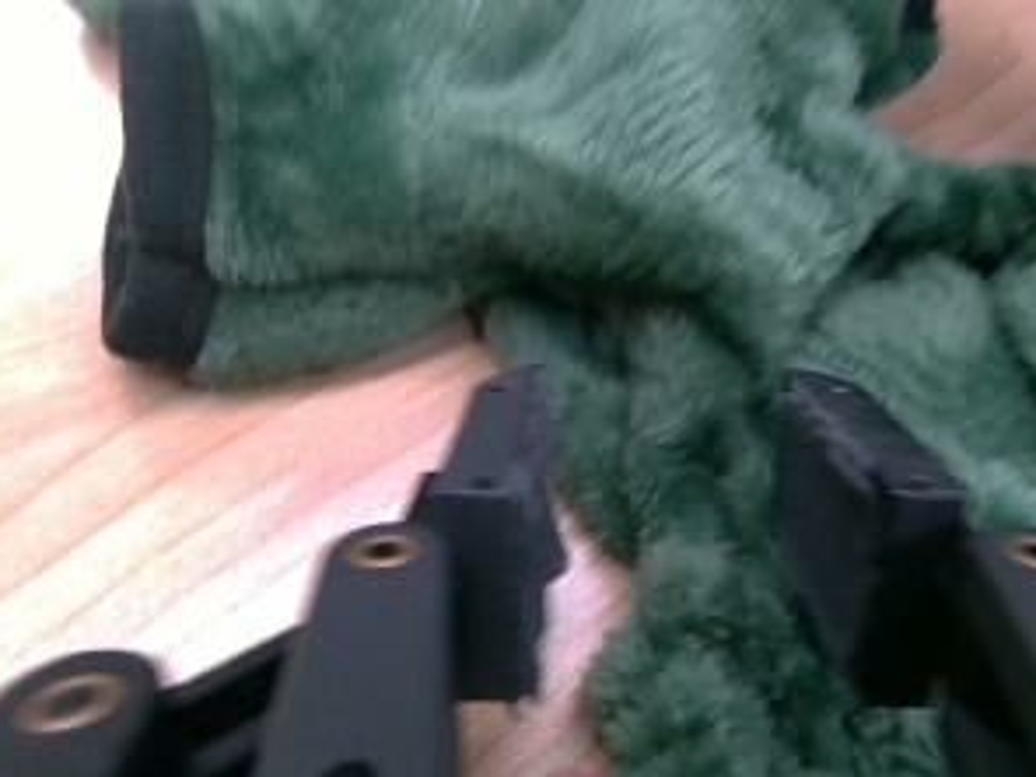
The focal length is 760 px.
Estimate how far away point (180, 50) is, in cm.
10.5
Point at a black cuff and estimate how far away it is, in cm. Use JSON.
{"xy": [159, 190], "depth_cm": 10.8}
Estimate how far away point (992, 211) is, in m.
0.14
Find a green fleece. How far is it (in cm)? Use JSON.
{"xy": [684, 439], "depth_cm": 10.3}
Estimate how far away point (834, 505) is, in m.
0.08
